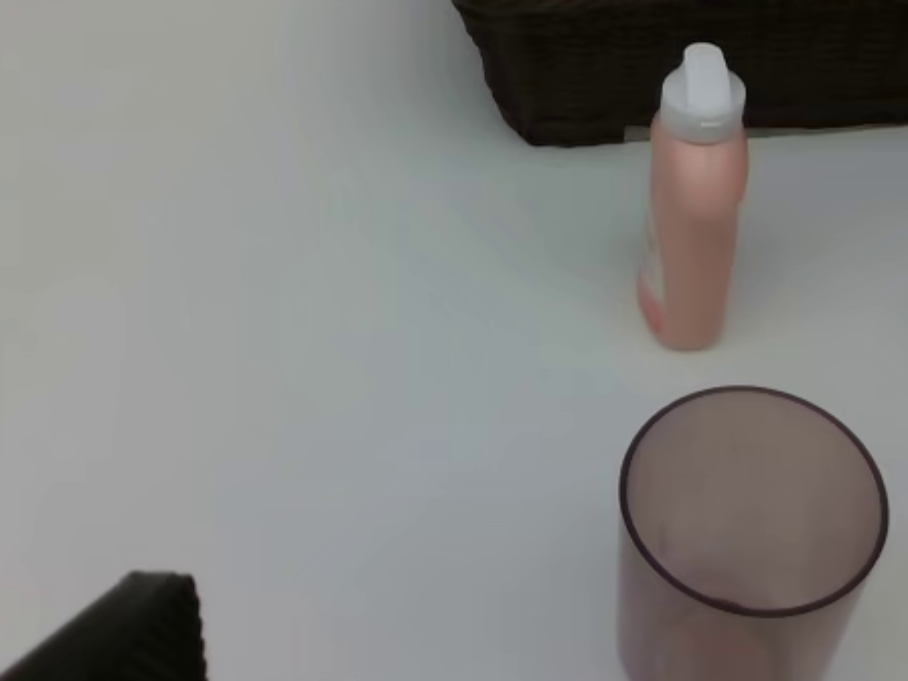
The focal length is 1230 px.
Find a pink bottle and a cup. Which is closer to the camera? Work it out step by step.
Pink bottle: at (698, 136), depth ~ 40.7 cm
Cup: at (752, 499), depth ~ 36.9 cm
Compare the depths: 36.9 < 40.7
Closer to the camera: cup
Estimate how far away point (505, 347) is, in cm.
47.2
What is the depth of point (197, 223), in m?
0.513
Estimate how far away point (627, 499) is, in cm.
32.0
